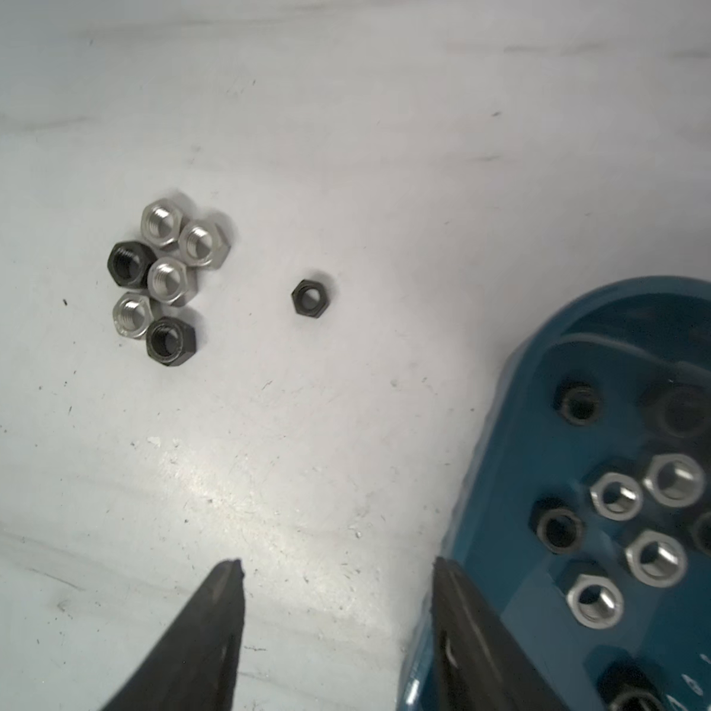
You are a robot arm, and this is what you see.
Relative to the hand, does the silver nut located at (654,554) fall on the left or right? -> Right
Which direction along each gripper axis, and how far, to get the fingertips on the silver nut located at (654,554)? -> Right by 14.7 centimetres / down by 7.5 centimetres / forward by 6.8 centimetres
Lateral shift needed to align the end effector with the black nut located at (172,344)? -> Left by 10.0 centimetres
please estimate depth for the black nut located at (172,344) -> 22.9 centimetres
